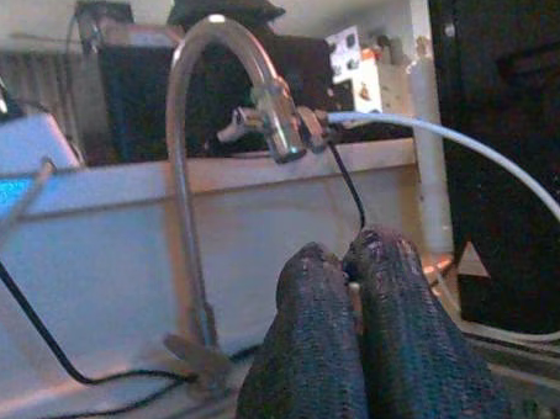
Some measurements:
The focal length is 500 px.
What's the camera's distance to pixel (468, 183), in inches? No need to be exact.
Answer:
about 22 inches
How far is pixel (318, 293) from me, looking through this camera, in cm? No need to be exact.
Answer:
about 8 centimetres
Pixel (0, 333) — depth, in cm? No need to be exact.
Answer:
about 44 centimetres
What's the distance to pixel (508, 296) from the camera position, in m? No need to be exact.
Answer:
about 0.54 metres
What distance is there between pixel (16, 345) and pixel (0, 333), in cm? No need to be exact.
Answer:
about 2 centimetres
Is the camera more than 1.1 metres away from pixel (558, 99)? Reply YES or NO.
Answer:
NO
